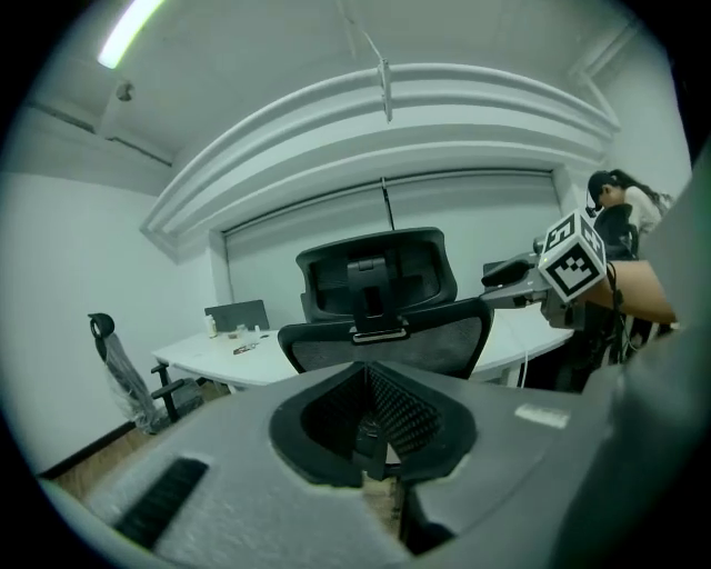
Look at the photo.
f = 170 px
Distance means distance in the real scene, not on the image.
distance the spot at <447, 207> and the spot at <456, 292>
43.8 inches
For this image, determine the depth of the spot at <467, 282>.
46.0 inches
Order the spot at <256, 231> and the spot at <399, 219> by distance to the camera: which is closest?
The spot at <399, 219>
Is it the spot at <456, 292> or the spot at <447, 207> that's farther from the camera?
The spot at <447, 207>
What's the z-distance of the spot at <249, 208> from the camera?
48.7 inches
